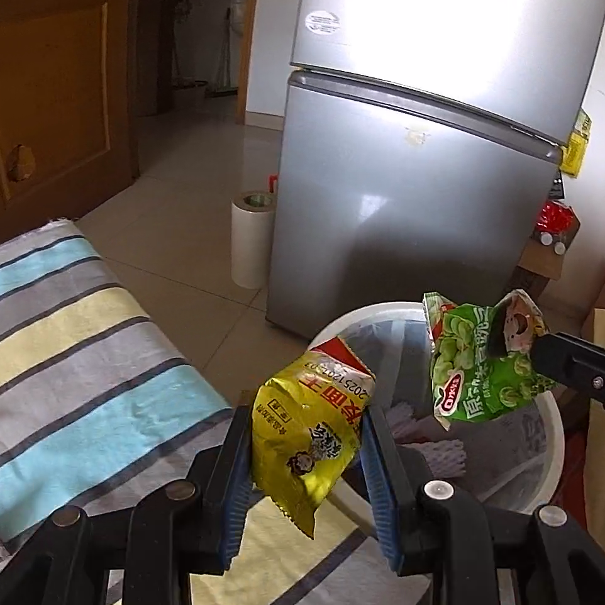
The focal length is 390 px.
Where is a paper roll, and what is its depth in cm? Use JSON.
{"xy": [254, 206], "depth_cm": 93.6}
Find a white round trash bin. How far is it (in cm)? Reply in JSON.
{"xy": [516, 451], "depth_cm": 32.4}
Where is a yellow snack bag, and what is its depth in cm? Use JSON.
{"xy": [307, 410], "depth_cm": 10.7}
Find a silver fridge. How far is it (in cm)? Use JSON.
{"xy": [453, 7], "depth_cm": 40.4}
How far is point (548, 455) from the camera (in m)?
0.271
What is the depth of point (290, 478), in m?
0.100
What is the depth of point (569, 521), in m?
0.059
